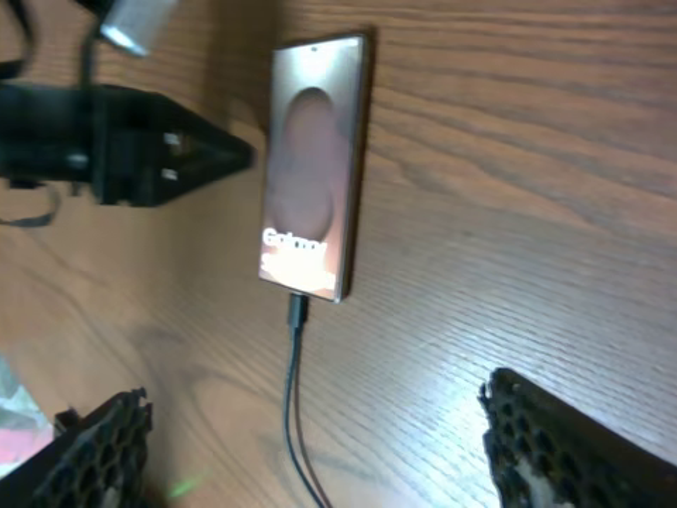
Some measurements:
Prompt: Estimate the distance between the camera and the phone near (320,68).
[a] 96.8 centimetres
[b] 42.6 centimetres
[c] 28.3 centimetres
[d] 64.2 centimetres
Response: [c] 28.3 centimetres

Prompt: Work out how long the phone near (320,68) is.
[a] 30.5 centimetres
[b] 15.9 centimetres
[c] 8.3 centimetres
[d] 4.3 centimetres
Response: [b] 15.9 centimetres

